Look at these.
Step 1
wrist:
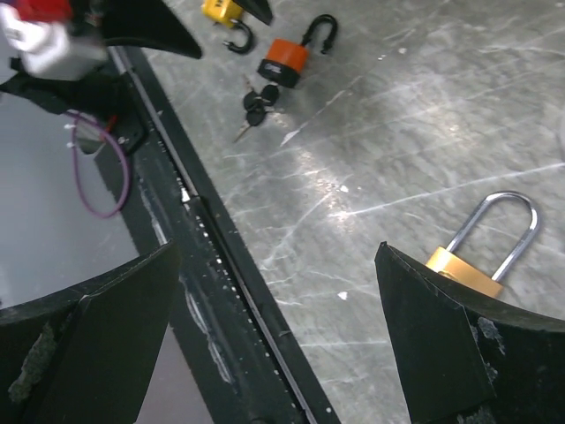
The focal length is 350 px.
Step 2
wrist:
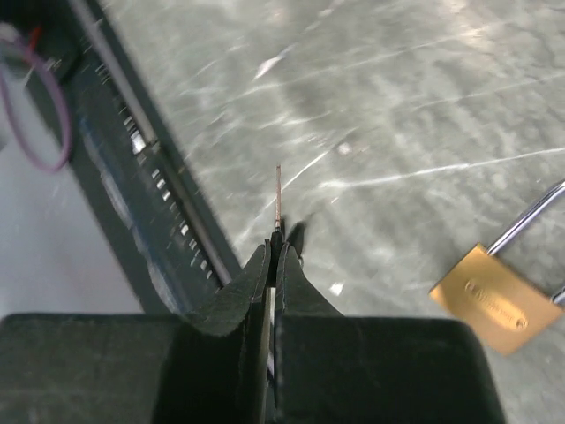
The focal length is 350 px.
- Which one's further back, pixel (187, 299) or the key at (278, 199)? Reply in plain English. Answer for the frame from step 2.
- Of pixel (187, 299) and the key at (278, 199), the one farther from the camera is pixel (187, 299).
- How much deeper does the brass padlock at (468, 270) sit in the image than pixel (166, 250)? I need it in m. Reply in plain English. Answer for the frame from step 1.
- Relative to the camera, the brass padlock at (468, 270) is deeper than pixel (166, 250) by 0.145 m.
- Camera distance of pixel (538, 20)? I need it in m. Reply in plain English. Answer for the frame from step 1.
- The range from the camera to pixel (538, 20) is 0.279 m.
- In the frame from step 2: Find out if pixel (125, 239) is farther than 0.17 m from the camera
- yes
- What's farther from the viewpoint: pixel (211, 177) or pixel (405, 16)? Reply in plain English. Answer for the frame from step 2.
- From the camera's viewpoint, the farther of pixel (211, 177) and pixel (405, 16) is pixel (211, 177).
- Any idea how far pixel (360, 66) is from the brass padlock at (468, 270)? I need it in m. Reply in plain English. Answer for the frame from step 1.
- The segment joining pixel (360, 66) and the brass padlock at (468, 270) has a length of 0.218 m.
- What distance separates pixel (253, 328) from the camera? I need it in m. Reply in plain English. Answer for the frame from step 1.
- Measured from the camera, pixel (253, 328) is 0.394 m away.
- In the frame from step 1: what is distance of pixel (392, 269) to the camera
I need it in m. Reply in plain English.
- Measured from the camera, pixel (392, 269) is 0.128 m away.
